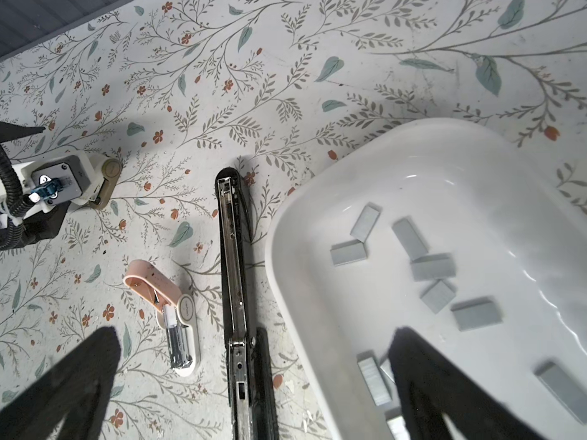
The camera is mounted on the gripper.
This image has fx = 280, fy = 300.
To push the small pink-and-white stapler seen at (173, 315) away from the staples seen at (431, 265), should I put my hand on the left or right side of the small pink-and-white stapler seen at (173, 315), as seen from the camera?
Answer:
Right
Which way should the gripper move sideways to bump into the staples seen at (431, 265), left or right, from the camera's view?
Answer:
Right
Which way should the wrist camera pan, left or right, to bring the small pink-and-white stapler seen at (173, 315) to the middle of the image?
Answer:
Left
